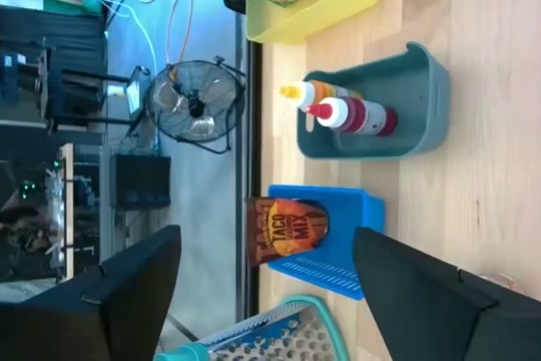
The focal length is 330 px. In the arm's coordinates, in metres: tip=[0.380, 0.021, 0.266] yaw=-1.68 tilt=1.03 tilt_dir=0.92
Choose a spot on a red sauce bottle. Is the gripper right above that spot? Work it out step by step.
Red sauce bottle: pixel (358, 115)
Going straight down, the gripper lands at: (520, 227)
Gap right in the picture ≈ -0.094 m
Gap up in the picture ≈ 0.107 m
Picture right, in the arm's axes = (cos(yaw), sin(yaw)) = (cos(-1.68), sin(-1.68)) = (-0.109, -0.994)
Picture up, in the arm's axes = (-sin(yaw), cos(yaw)) = (0.994, -0.109)
Move = gap right * picture right + gap up * picture up = -0.094 * (-0.109, -0.994) + 0.107 * (0.994, -0.109) = (0.117, 0.082) m
Goal = tip + move = (0.380, 0.021) + (0.117, 0.082) = (0.497, 0.103) m
Length of the move = sqrt(0.117^2 + 0.082^2) = 0.143 m
Lined up (within 0.02 m)? 0.143 >= 0.02, so no
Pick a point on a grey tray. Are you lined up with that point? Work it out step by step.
Grey tray: pixel (417, 101)
Going straight down, the gripper lands at: (520, 227)
Gap right in the picture ≈ -0.069 m
Gap up in the picture ≈ 0.128 m
Picture right, in the arm's axes = (cos(yaw), sin(yaw)) = (cos(-1.68), sin(-1.68)) = (-0.109, -0.994)
Picture up, in the arm's axes = (-sin(yaw), cos(yaw)) = (0.994, -0.109)
Move = gap right * picture right + gap up * picture up = -0.069 * (-0.109, -0.994) + 0.128 * (0.994, -0.109) = (0.135, 0.055) m
Goal = tip + move = (0.380, 0.021) + (0.135, 0.055) = (0.515, 0.076) m
Length of the move = sqrt(0.135^2 + 0.055^2) = 0.146 m
Lined up (within 0.02 m)? 0.146 >= 0.02, so no
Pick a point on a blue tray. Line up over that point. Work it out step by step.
Blue tray: pixel (333, 241)
Going straight down, the gripper lands at: (520, 227)
Gap right in the picture ≈ -0.194 m
Gap up in the picture ≈ -0.020 m
Picture right, in the arm's axes = (cos(yaw), sin(yaw)) = (cos(-1.68), sin(-1.68)) = (-0.109, -0.994)
Picture up, in the arm's axes = (-sin(yaw), cos(yaw)) = (0.994, -0.109)
Move = gap right * picture right + gap up * picture up = -0.194 * (-0.109, -0.994) + (-0.020) * (0.994, -0.109) = (0.001, 0.195) m
Goal = tip + move = (0.380, 0.021) + (0.001, 0.195) = (0.381, 0.216) m
Length of the move = sqrt(0.001^2 + 0.195^2) = 0.195 m
Lined up before moving (within 0.02 m)? 0.195 >= 0.02, so no
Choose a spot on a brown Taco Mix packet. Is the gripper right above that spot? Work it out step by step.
Brown Taco Mix packet: pixel (288, 229)
Going straight down, the gripper lands at: (520, 227)
Gap right in the picture ≈ -0.210 m
Gap up in the picture ≈ -0.005 m
Picture right, in the arm's axes = (cos(yaw), sin(yaw)) = (cos(-1.68), sin(-1.68)) = (-0.109, -0.994)
Picture up, in the arm's axes = (-sin(yaw), cos(yaw)) = (0.994, -0.109)
Move = gap right * picture right + gap up * picture up = -0.210 * (-0.109, -0.994) + (-0.005) * (0.994, -0.109) = (0.018, 0.209) m
Goal = tip + move = (0.380, 0.021) + (0.018, 0.209) = (0.398, 0.230) m
Length of the move = sqrt(0.018^2 + 0.209^2) = 0.210 m
Lined up (within 0.02 m)? 0.210 >= 0.02, so no
